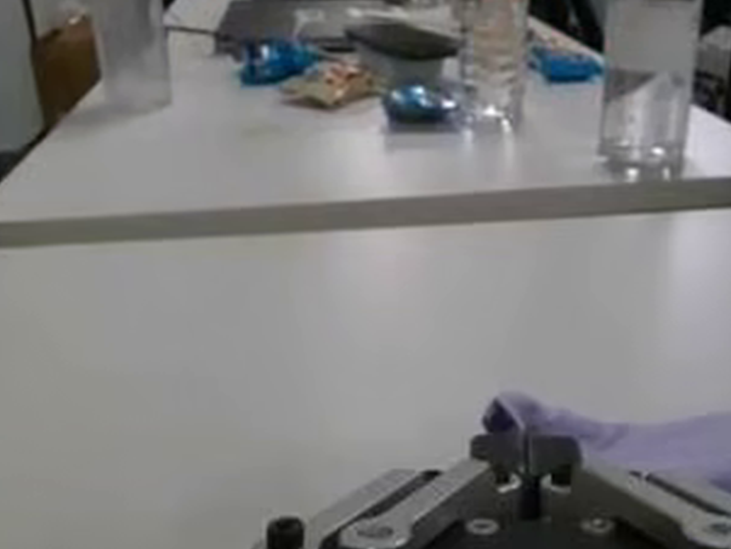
pixel x=370, y=125 distance to camera - 27.3 inches
farther from lens, pixel x=278, y=404 or pixel x=397, y=248 - pixel x=397, y=248
nearer of pixel x=185, y=248 and pixel x=314, y=460 - pixel x=314, y=460
dist pixel x=278, y=404 to pixel x=185, y=248 - 6.6 inches
pixel x=231, y=426 camera depth - 13.0 inches
camera range to pixel x=132, y=518 - 11.3 inches
true distance pixel x=370, y=125 to pixel x=397, y=248 - 10.0 inches
